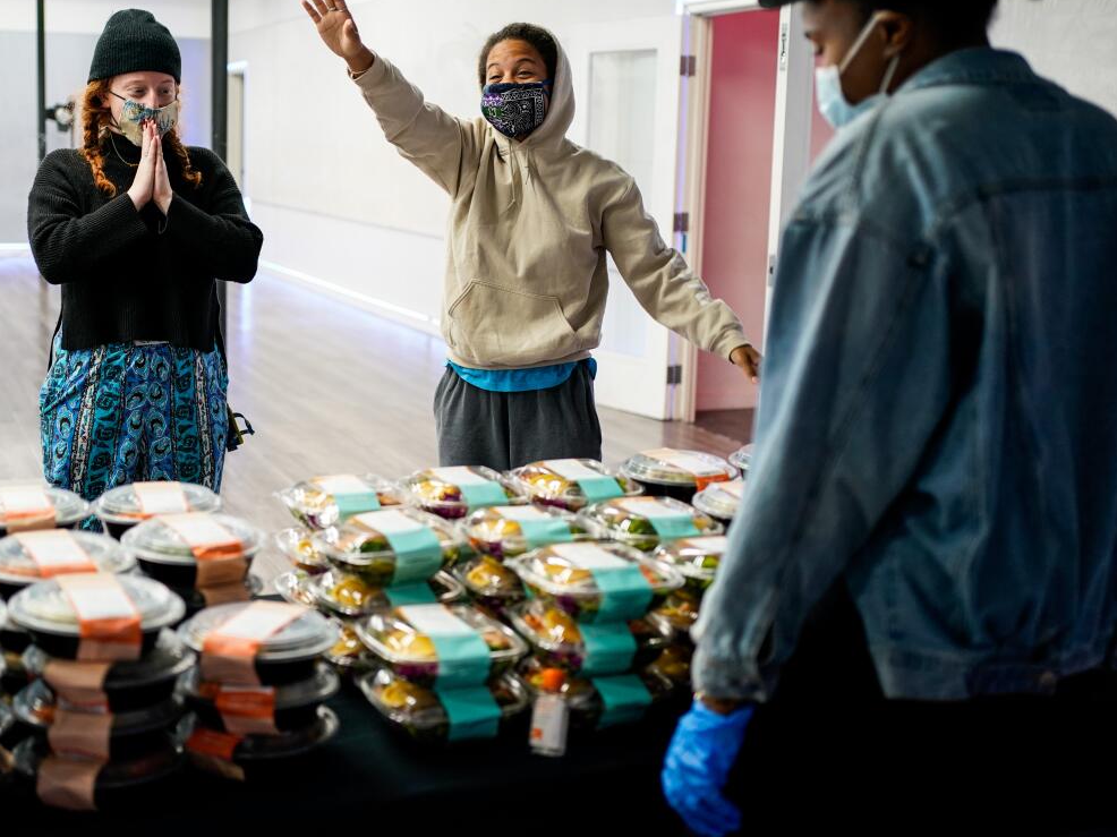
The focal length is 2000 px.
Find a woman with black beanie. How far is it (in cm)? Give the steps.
Pixel: (135, 279)
Opposite edges: (94, 523), (138, 10)
Span in pixels = √((138 − 94)² + (523 − 10)²) = 515 px
Real span ≈ 96.7 cm
Distance from the camera = focal length × real span / span in pixels = 2000 × 96.7 / 515 = 375.5 cm
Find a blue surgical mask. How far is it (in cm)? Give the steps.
Pixel: (836, 92)
Opposite edges: (827, 121), (877, 14)
Span in pixels = √((877 − 827)² + (121 − 14)²) = 118 px
Real span ≈ 14.7 cm
Distance from the camera = focal length × real span / span in pixels = 2000 × 14.7 / 118 = 249.2 cm
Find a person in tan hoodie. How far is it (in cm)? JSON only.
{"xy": [526, 248], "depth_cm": 388.6}
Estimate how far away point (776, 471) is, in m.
2.339
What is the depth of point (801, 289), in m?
2.364
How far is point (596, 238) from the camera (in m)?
3.950
